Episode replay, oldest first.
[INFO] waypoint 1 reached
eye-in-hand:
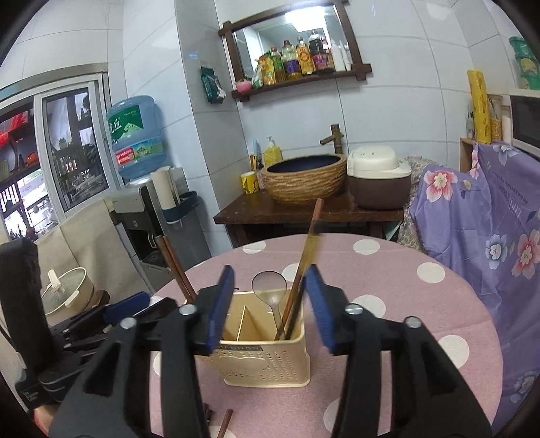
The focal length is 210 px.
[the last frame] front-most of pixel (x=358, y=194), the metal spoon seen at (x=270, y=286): metal spoon seen at (x=270, y=286)
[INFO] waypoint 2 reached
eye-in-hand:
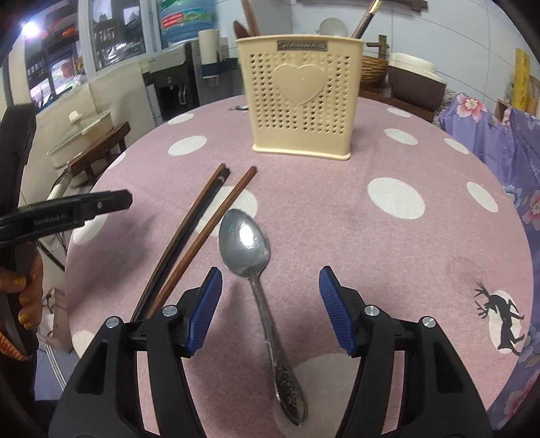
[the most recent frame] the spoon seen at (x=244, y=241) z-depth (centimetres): 15.2
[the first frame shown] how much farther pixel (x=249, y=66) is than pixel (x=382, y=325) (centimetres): 92.1
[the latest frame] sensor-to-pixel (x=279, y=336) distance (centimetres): 11.5
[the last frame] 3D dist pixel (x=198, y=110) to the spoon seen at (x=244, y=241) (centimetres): 47.2
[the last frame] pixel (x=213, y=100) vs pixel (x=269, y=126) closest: pixel (x=269, y=126)
